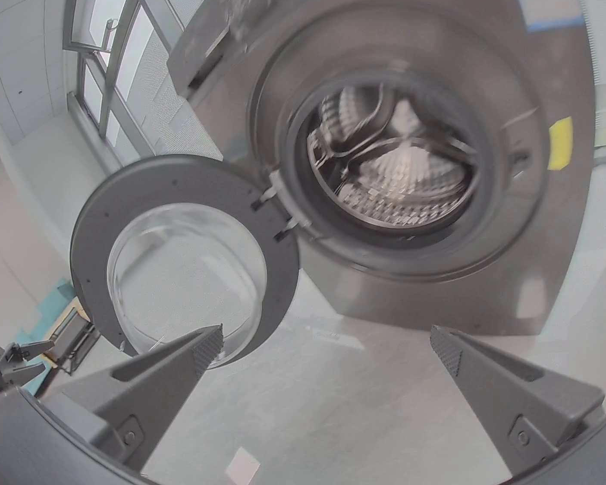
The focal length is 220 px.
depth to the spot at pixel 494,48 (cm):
11.5
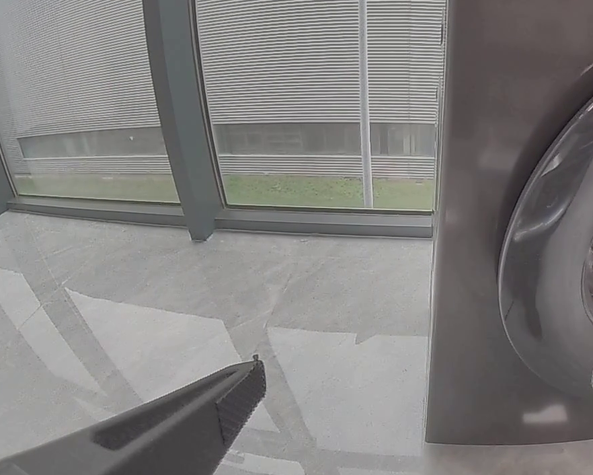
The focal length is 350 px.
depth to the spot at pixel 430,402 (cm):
47.2
